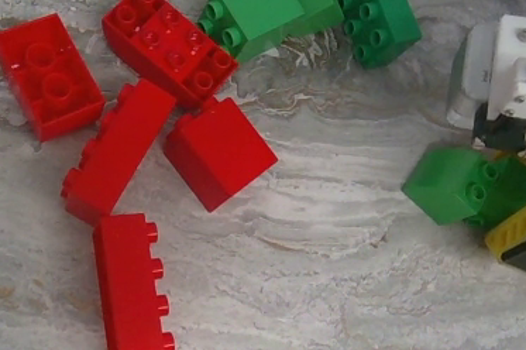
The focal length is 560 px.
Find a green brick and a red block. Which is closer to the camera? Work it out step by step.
Green brick: pixel (381, 26), depth ≈ 30.0 cm
Red block: pixel (52, 82), depth ≈ 24.4 cm
Depths: 24.4 < 30.0
Closer: red block
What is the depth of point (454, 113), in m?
0.248
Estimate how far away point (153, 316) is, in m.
0.229
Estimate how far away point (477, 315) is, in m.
0.312
